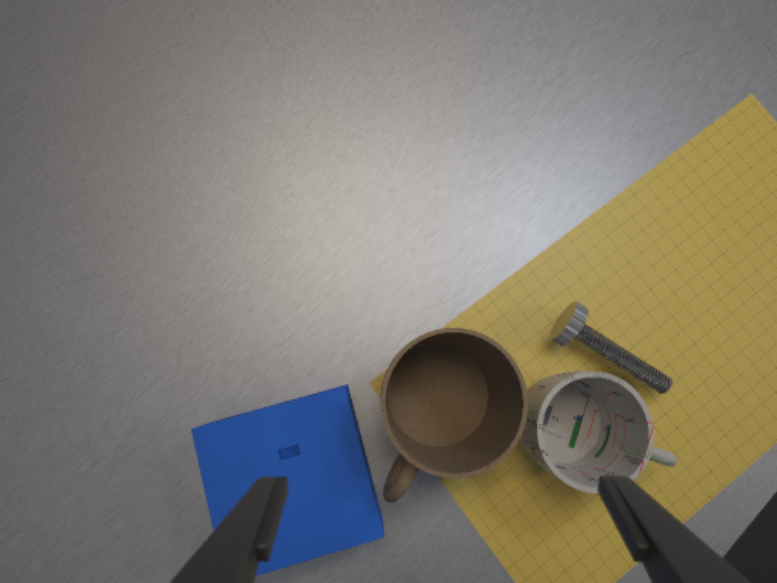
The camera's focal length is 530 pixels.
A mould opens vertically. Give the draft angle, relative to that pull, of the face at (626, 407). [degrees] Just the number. 1
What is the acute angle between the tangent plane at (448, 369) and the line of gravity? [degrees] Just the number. 90
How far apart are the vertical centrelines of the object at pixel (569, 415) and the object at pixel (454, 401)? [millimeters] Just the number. 104
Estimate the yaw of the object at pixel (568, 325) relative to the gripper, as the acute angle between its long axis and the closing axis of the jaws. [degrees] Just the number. 33
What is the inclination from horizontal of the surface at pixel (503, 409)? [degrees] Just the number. 87
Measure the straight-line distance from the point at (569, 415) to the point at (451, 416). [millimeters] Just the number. 99
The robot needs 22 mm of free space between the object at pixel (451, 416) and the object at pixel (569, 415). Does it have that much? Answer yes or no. no
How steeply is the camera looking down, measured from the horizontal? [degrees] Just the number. 82
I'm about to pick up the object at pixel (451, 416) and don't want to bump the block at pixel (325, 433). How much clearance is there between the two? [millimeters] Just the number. 7
